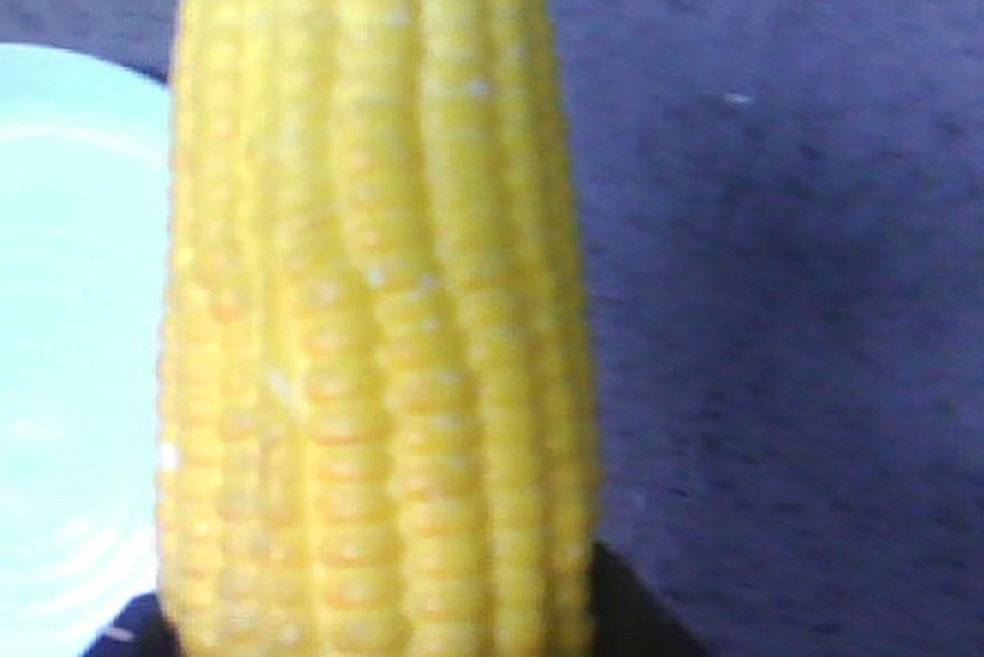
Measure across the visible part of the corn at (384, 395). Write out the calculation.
Real span ≈ 4.1 cm
Opposite edges: (161, 400), (591, 392)
Span in the image = sqrt((591 - 161)^2 + (400 - 392)^2) = 430 px
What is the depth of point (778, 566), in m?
0.221
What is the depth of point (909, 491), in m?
0.218
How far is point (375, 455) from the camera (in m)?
0.092
